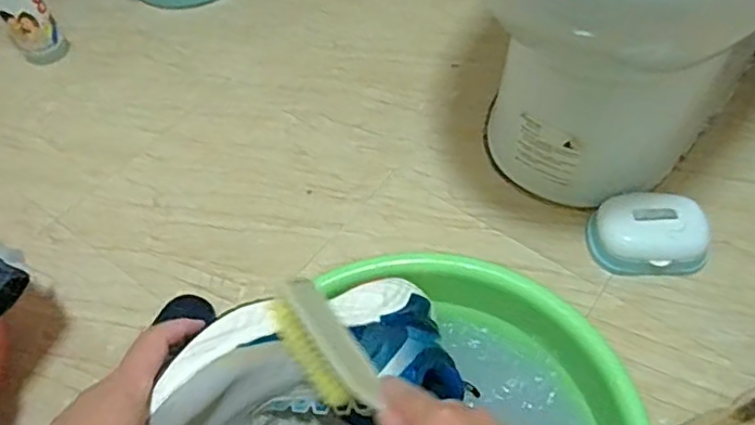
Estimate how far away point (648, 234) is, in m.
0.727
